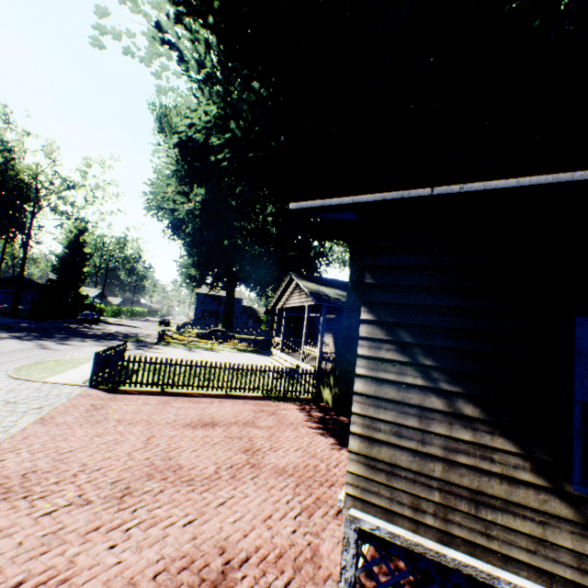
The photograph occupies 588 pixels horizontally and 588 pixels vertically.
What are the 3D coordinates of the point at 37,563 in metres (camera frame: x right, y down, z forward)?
(-3.05, 3.20, 3.49)

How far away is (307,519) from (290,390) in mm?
8323

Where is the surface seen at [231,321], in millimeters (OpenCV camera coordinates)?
(-10626, 4644, 50375)

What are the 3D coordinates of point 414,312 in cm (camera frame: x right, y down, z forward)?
(145, 23, 352)

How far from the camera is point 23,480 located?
5004 mm

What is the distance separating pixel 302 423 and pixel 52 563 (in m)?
7.06

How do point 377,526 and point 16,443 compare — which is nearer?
point 377,526

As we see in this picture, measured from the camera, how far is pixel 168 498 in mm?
4996

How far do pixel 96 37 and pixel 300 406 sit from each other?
43.9ft

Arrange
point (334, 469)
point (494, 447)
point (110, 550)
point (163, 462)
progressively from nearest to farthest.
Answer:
point (494, 447) → point (110, 550) → point (163, 462) → point (334, 469)

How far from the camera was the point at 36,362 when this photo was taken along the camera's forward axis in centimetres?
1352

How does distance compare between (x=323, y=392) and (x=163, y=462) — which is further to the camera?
(x=323, y=392)

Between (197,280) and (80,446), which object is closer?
(80,446)

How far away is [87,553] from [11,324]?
3518cm

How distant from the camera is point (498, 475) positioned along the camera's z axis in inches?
115

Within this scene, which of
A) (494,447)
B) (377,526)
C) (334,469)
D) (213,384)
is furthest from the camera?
(213,384)

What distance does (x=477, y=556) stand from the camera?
291 cm

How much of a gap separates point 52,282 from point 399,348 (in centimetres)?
6554

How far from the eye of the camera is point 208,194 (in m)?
12.5

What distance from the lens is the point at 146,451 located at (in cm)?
654

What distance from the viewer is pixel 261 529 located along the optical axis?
4.51 metres

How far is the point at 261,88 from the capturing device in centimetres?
890

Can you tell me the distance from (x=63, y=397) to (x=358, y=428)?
10206 millimetres
